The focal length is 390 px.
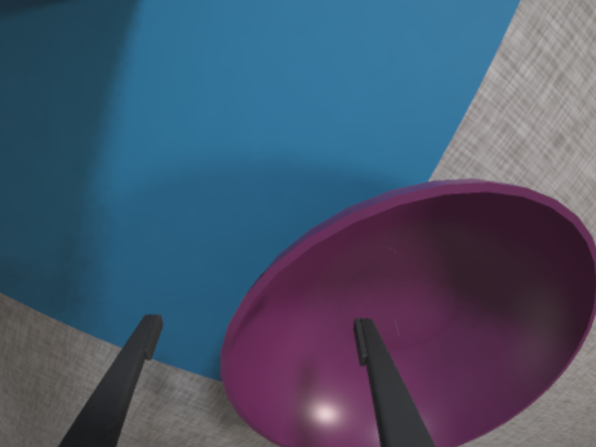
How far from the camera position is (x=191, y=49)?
125 mm

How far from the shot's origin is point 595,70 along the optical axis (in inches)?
5.06

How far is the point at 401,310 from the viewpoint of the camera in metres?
0.181

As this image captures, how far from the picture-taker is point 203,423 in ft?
0.772

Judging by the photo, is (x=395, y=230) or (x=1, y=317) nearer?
(x=395, y=230)

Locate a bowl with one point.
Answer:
(436, 306)

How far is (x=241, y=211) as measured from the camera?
0.157 metres

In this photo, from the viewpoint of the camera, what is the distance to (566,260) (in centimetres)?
13.6

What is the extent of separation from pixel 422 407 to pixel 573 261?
114 mm

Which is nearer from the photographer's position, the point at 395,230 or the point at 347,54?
the point at 347,54

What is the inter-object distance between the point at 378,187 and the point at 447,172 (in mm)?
30

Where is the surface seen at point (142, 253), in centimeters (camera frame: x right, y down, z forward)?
(-7.0, 1.4, 16.7)

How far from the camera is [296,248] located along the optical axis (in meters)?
0.112

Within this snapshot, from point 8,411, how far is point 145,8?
1.118 feet

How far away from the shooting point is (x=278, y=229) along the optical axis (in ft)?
0.530

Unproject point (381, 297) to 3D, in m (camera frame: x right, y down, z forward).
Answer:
(0.038, 0.034, 0.176)

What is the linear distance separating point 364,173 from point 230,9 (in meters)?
0.079
